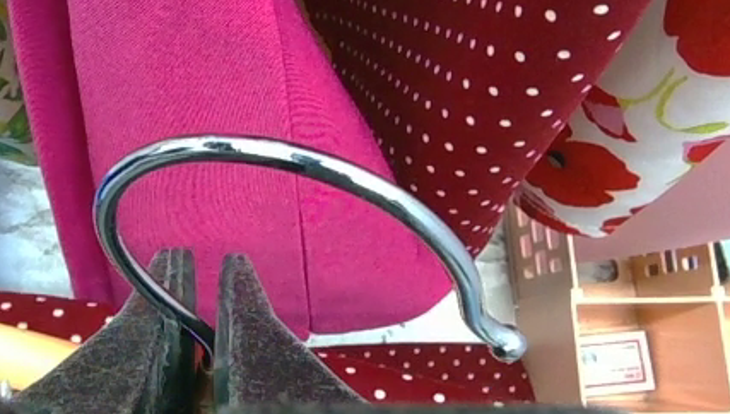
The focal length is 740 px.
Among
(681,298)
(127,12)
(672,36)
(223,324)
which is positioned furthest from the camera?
(681,298)

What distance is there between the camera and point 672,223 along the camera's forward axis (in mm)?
432

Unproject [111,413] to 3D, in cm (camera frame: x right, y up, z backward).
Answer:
(-2.5, -2.0, -7.0)

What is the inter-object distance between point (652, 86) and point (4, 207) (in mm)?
403

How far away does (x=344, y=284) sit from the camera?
260 mm

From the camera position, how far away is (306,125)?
19.6 centimetres

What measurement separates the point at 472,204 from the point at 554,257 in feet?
0.647

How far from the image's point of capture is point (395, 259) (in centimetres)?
26.2

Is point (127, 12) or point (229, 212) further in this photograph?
point (229, 212)

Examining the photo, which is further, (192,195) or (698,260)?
(698,260)

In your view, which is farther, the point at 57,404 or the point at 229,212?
the point at 229,212

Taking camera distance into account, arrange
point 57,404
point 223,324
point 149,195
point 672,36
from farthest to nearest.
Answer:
1. point 672,36
2. point 149,195
3. point 223,324
4. point 57,404

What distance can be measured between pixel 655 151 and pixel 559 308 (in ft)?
0.593

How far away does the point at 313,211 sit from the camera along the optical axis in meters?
0.223

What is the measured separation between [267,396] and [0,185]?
18.40 inches

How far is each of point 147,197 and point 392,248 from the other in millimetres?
88

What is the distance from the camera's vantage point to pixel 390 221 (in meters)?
0.248

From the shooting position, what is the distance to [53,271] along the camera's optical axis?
47.5 cm

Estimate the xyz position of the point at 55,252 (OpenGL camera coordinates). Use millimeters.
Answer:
(-210, -31, -478)

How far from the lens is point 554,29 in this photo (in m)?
0.191

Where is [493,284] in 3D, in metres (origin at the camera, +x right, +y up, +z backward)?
(0.083, -0.052, -0.525)

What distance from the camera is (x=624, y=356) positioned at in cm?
51.3
